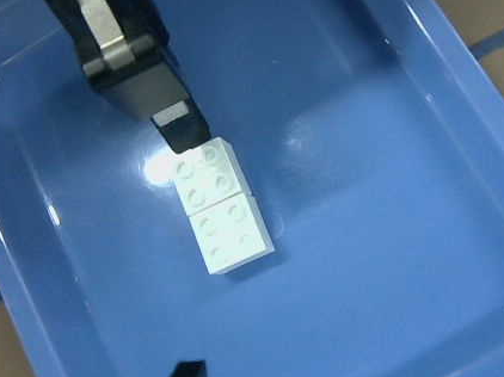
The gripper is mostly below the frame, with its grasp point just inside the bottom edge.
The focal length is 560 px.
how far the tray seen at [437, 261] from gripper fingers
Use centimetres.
13.3

